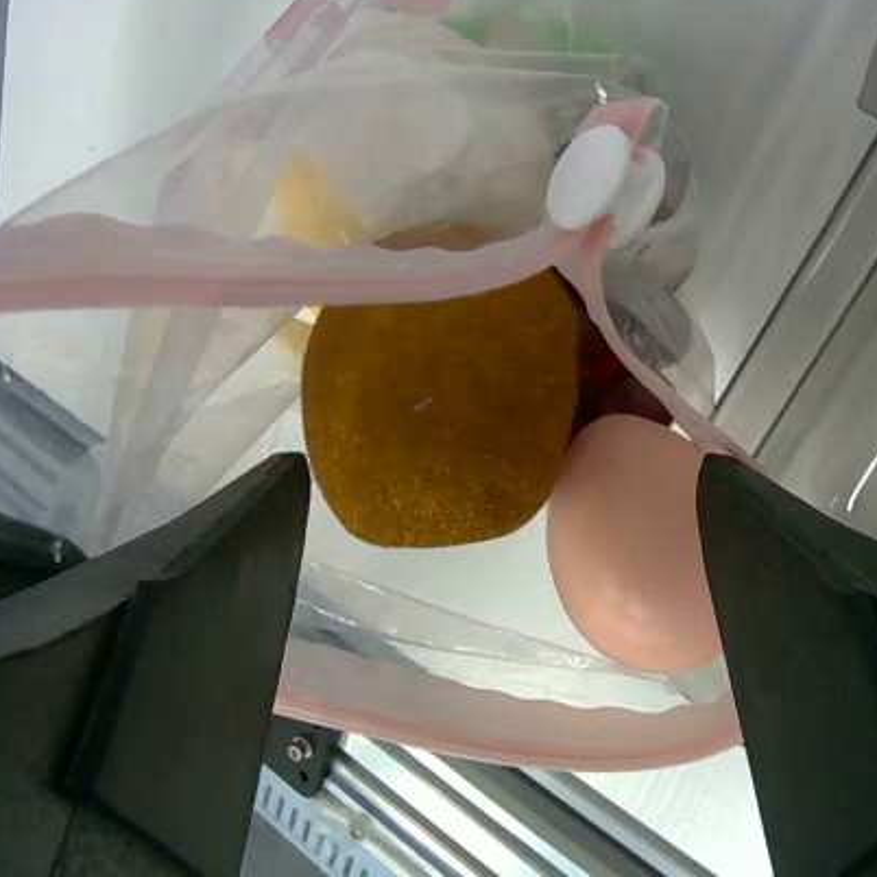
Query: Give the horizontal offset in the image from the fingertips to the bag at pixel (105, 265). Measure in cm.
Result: left 4.7 cm
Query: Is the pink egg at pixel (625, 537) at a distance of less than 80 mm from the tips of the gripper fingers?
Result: yep
